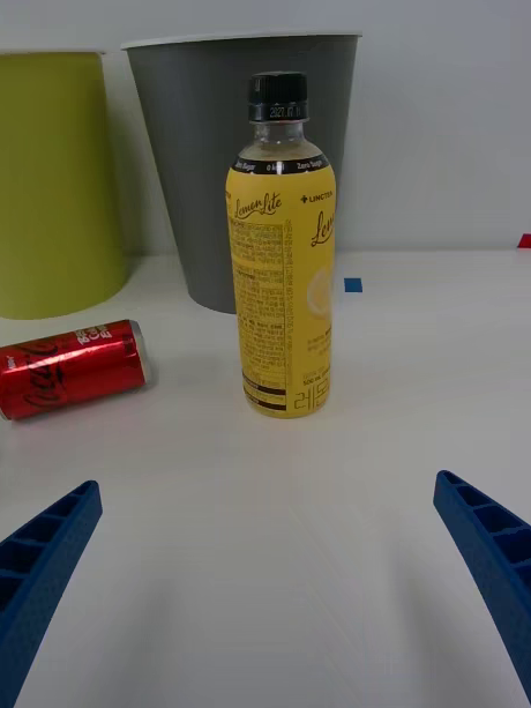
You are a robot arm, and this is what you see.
Report the depth value at the surface at [61, 344].
(A) 12 cm
(B) 32 cm
(C) 52 cm
(D) 20 cm
B
Report the depth value at the surface at [59, 429].
(A) 32 cm
(B) 59 cm
A
Report the depth value at the surface at [202, 648].
(A) 20 cm
(B) 141 cm
(C) 73 cm
(D) 38 cm
A
Report the depth value at the surface at [118, 606].
(A) 84 cm
(B) 42 cm
(C) 21 cm
C
